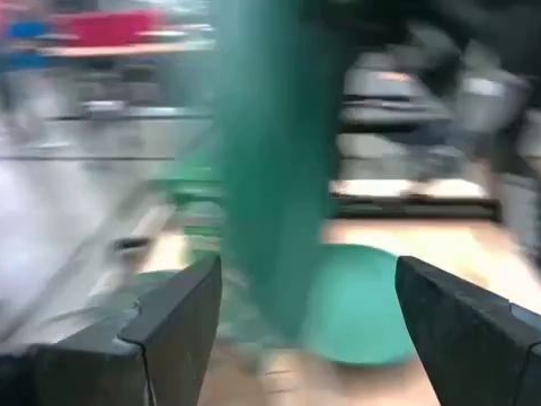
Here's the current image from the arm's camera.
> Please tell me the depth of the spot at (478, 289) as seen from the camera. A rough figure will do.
roughly 81 millimetres
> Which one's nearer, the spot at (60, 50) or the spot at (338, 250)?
the spot at (338, 250)
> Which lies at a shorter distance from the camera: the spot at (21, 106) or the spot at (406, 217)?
the spot at (406, 217)
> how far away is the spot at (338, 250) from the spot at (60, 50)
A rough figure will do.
roughly 2859 millimetres
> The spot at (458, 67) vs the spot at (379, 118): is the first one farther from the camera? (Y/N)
N
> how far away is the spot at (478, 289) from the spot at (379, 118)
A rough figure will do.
roughly 1122 millimetres
